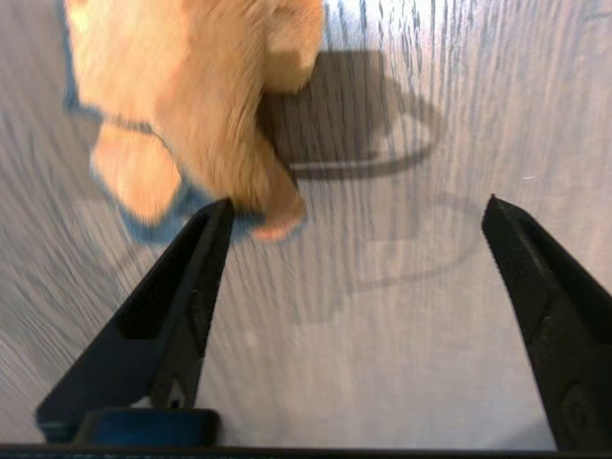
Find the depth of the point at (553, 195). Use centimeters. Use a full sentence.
The point at (553, 195) lies at roughly 24.6 centimeters from the camera.

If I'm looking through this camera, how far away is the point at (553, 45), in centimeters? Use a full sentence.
The point at (553, 45) is at a depth of 19.7 centimeters.

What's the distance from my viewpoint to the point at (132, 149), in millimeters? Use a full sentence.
The point at (132, 149) lies at roughly 187 millimeters from the camera.

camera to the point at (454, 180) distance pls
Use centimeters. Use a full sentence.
The point at (454, 180) is at a depth of 23.5 centimeters.

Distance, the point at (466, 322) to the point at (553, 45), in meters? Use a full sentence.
A straight line from the point at (466, 322) to the point at (553, 45) would be 0.195 meters long.

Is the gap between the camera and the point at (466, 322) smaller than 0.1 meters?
No.

